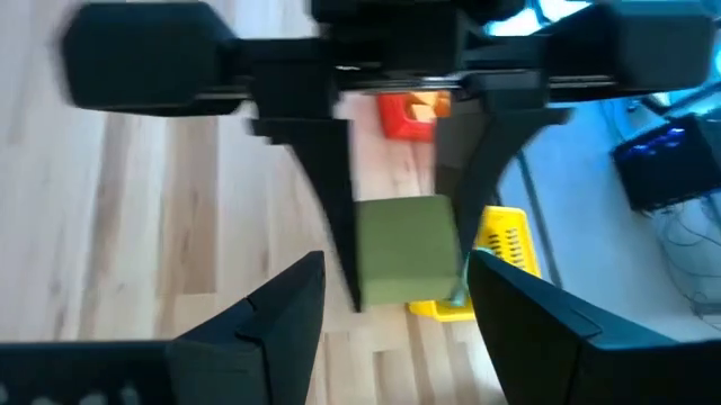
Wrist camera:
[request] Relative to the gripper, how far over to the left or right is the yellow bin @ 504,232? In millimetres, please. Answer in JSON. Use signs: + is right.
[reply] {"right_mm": 150}
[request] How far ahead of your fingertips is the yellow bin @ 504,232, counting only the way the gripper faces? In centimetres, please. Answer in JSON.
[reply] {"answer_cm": 29.8}
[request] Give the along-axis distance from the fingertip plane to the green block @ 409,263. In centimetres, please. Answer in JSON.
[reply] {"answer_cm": 2.0}
